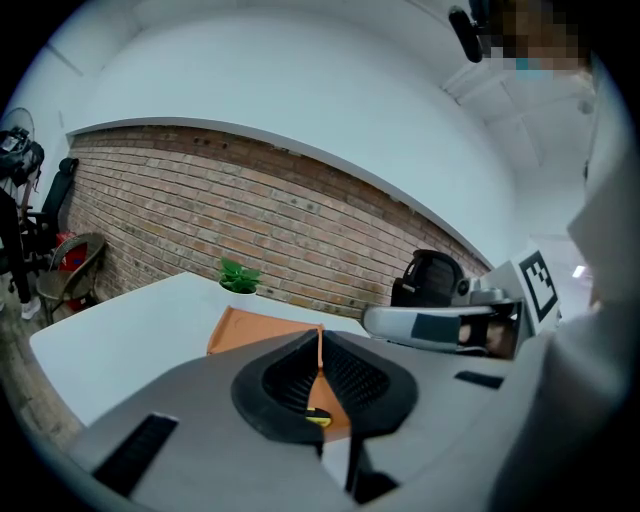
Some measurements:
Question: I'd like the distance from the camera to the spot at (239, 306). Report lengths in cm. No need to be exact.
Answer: Around 36 cm

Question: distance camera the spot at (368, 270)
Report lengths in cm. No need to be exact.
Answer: Around 84 cm

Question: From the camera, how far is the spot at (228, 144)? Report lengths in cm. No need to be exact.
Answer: Around 61 cm

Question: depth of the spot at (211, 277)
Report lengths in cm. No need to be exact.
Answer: Around 67 cm

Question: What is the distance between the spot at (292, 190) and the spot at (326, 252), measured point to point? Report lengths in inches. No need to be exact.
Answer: Around 14 in

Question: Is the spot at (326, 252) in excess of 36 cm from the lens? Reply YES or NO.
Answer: YES

